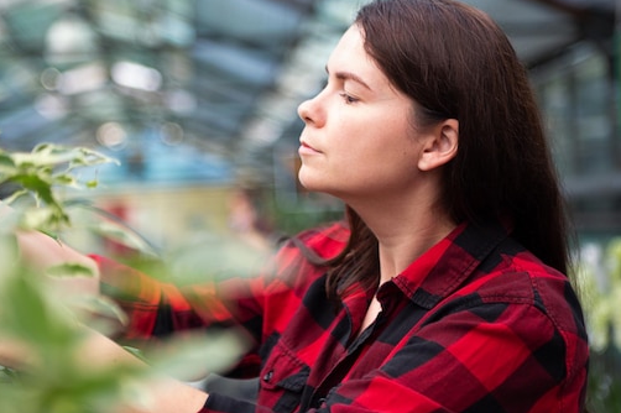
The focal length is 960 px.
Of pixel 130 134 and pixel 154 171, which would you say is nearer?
pixel 154 171

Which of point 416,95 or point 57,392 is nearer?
point 57,392

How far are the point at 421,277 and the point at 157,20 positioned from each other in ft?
31.8

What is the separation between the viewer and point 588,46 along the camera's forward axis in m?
6.88

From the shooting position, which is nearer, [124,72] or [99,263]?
[99,263]

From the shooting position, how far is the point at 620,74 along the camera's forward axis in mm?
3435

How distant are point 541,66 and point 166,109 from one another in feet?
30.7

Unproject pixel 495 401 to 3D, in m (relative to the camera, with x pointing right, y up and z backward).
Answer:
(0.16, -0.16, -0.81)

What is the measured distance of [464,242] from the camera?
100cm

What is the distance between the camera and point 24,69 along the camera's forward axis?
40.5 feet

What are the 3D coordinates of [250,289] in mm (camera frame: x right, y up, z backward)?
(-75, -104, -1199)

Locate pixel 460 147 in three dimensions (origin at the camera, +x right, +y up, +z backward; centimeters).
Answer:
(16, 6, -101)

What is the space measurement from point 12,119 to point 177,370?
16088mm

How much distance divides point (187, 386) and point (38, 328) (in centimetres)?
49

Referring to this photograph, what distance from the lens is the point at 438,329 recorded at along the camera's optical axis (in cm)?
85

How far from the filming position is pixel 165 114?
55.4 ft

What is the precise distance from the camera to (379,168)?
3.28ft

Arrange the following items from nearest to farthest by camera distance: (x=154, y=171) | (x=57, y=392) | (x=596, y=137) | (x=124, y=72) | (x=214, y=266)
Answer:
(x=57, y=392) < (x=214, y=266) < (x=596, y=137) < (x=124, y=72) < (x=154, y=171)

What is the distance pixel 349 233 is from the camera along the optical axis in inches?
49.1

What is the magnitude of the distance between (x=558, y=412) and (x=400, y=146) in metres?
0.32

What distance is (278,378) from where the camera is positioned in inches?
42.0

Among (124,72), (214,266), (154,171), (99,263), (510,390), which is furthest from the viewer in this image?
(154,171)

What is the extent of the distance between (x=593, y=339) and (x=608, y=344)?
0.18m
